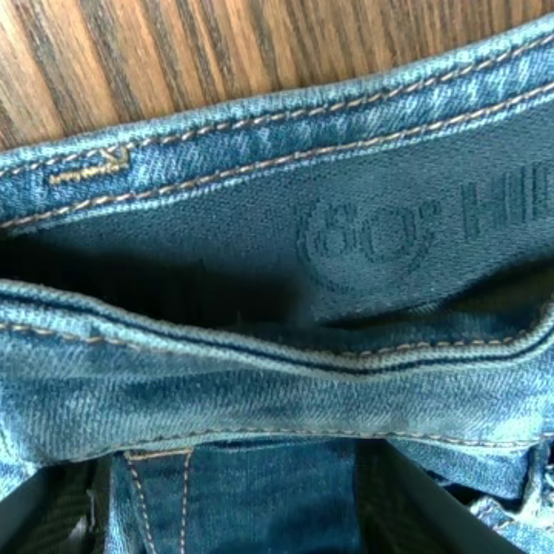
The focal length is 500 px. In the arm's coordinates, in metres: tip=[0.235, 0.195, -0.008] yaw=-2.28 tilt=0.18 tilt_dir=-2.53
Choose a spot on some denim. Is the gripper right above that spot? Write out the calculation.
Denim: pixel (393, 256)
Where the gripper would land: (228, 446)
Gap right in the image ≈ 0.026 m
Gap up in the image ≈ 0.041 m
Image right, in the arm's axes = (cos(yaw), sin(yaw)) = (cos(-2.28), sin(-2.28)) = (-0.651, -0.759)
Image up, in the arm's axes = (-sin(yaw), cos(yaw)) = (0.759, -0.651)
Move = gap right × image right + gap up × image up = 0.026 × (-0.651, -0.759) + 0.041 × (0.759, -0.651) = (0.014, -0.046) m
New position = tip + move = (0.235, 0.195) + (0.014, -0.046) = (0.249, 0.149) m
Distance to move = √(0.014² + (-0.046)²) = 0.048 m
Lined up (within 0.02 m)? 0.048 ≥ 0.02, so no
